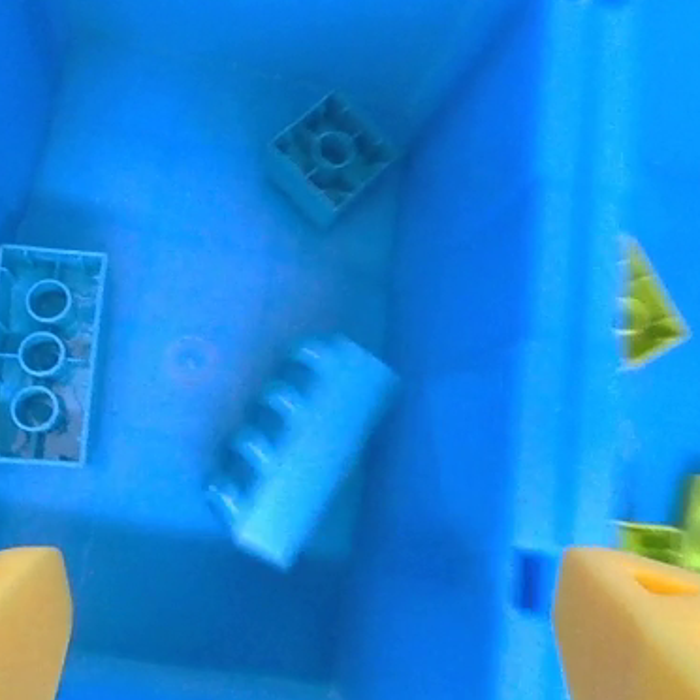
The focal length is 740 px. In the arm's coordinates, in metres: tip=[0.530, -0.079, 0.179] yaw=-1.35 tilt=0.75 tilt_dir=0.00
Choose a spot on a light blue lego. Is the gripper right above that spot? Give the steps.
Light blue lego: at (302, 446)
Where the gripper would land: (220, 550)
Error right in the picture ≈ 0.020 m
Error up in the picture ≈ 0.029 m
Picture right, in the arm's axes = (cos(yaw), sin(yaw)) = (cos(-1.35), sin(-1.35)) = (0.219, -0.976)
Picture up, in the arm's axes = (-sin(yaw), cos(yaw)) = (0.976, 0.219)
Move = error right · picture right + error up · picture up = 0.020 · (0.219, -0.976) + 0.029 · (0.976, 0.219) = (0.033, -0.013) m
New position = tip + move = (0.530, -0.079) + (0.033, -0.013) = (0.563, -0.092) m
Distance to move = √(0.033² + (-0.013)²) = 0.035 m
Lined up (within 0.02 m)? 0.035 ≥ 0.02, so no
